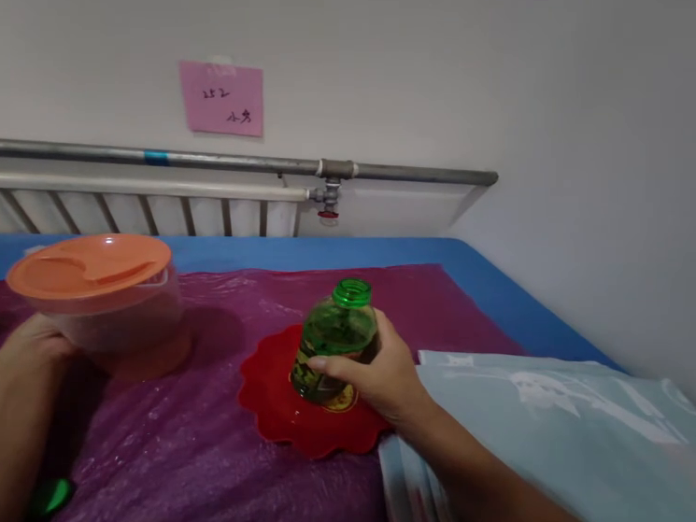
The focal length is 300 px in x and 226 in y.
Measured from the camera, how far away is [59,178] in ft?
1.653

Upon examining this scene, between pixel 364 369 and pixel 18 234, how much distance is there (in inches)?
35.17

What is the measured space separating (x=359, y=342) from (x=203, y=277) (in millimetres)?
402

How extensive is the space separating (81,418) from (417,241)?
77.9 cm

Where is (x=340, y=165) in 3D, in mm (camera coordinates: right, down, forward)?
(-16, -263, 610)

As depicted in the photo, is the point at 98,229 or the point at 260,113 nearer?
the point at 260,113

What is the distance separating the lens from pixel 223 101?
0.525 metres

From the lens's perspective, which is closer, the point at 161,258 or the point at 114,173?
the point at 161,258

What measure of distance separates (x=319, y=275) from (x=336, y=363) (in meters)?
0.335

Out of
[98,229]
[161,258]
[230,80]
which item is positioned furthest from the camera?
[98,229]

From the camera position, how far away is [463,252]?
798 millimetres

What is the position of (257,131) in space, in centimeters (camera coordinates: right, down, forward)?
(-18.5, -35.4, 58.2)

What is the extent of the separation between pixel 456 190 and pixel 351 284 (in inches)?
27.16

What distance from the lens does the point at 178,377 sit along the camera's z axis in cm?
35.1

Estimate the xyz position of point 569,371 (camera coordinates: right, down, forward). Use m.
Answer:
(0.283, 0.191, 0.418)

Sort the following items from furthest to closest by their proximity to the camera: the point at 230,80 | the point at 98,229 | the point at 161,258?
the point at 98,229 > the point at 230,80 > the point at 161,258

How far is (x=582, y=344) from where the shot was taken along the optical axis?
20.18 inches

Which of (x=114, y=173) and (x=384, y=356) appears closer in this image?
(x=384, y=356)

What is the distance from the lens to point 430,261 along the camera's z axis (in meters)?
0.721

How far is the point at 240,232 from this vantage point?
2.355 feet

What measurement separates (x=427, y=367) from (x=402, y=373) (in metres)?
0.167

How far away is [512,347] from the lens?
0.480m

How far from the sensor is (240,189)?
24.07 inches
